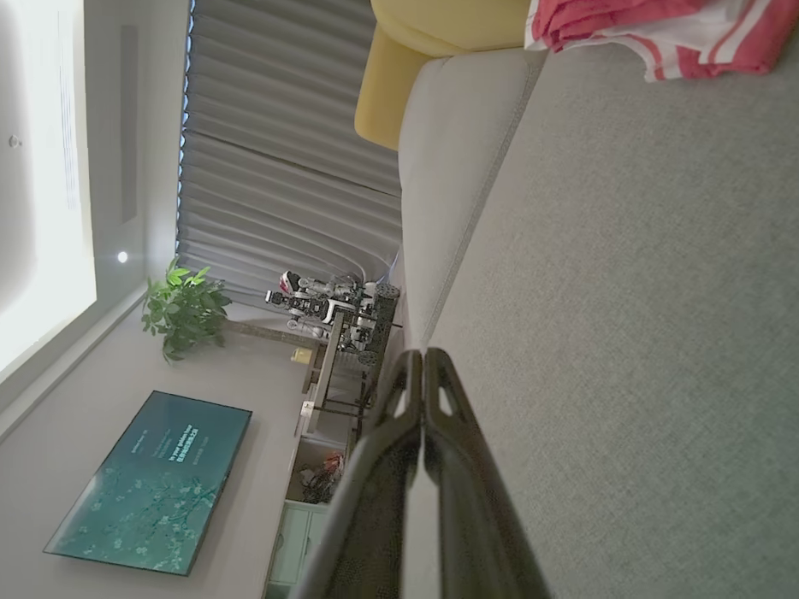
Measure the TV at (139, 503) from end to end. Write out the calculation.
Actual size ≈ 117.7 cm
Opposite edges: (115, 564), (183, 397)
Size in pixels = √((183 - 115)² + (564 - 397)²) = 180 px
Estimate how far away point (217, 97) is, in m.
3.502
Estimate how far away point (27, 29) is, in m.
2.069
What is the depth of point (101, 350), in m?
3.340
